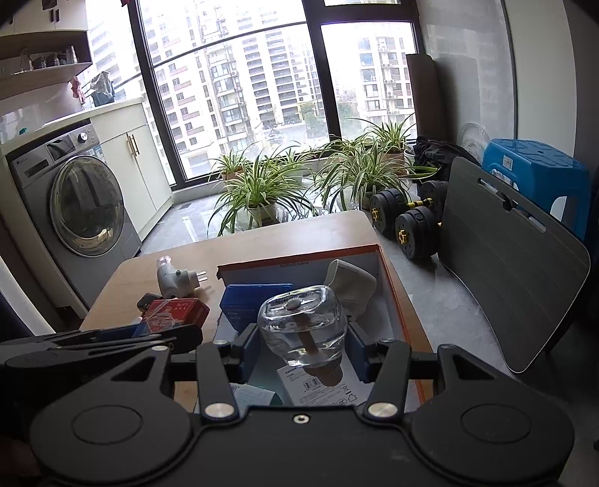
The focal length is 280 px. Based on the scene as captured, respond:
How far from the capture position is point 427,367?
0.08 meters

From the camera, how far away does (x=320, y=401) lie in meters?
0.22

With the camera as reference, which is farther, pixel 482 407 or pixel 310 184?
pixel 310 184

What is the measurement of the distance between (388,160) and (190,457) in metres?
1.36

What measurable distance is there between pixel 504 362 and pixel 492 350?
0.05 m

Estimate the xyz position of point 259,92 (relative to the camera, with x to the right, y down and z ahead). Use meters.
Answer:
(-0.273, -1.115, 1.570)

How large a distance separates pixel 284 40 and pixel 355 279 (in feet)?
5.87

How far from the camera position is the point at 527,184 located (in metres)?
0.47

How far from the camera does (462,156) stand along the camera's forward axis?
1.07 meters

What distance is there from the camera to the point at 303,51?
1.41 metres

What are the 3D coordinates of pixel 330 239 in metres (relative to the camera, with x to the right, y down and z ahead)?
(0.048, -0.039, 0.464)

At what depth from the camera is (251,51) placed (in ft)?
4.58

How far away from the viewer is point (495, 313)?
0.60m

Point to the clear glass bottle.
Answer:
(303,326)

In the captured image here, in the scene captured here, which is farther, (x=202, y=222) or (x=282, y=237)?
(x=202, y=222)

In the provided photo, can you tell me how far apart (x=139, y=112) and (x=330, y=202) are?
144.2cm

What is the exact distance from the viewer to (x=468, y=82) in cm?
101.9
